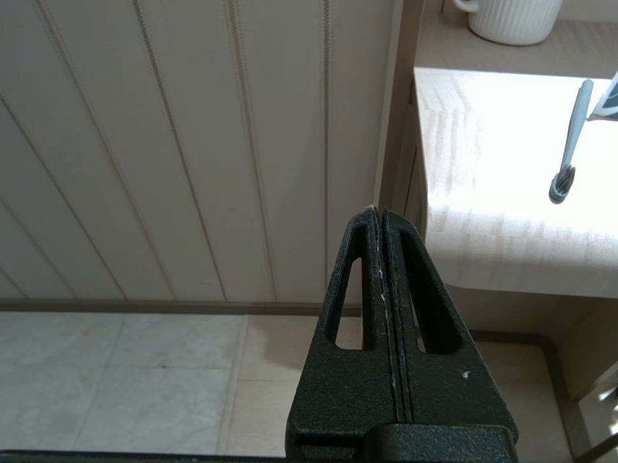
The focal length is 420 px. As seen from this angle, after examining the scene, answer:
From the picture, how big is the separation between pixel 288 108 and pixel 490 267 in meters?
0.447

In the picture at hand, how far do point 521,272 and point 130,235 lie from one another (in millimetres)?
846

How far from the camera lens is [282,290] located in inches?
41.80

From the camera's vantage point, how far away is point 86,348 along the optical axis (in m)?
1.138

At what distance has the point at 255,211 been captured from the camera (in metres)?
0.832

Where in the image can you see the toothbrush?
(571, 142)

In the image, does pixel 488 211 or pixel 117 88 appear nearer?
pixel 488 211

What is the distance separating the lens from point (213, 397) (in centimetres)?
102.6

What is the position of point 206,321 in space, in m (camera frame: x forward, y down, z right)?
(1.160, 0.244, -0.277)

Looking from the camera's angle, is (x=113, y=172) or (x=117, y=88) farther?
(x=113, y=172)

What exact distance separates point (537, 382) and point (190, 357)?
2.855 ft

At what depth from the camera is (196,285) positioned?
108.4 cm

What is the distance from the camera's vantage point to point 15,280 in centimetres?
114.4

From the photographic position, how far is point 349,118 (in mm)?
639

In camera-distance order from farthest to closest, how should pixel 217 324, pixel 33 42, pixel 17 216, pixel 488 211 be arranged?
pixel 217 324, pixel 17 216, pixel 33 42, pixel 488 211

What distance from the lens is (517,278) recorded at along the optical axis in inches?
11.28

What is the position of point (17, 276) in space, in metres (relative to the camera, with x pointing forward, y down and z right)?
(1.132, 0.118, -0.751)

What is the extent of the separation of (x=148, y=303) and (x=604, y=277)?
1.114 m
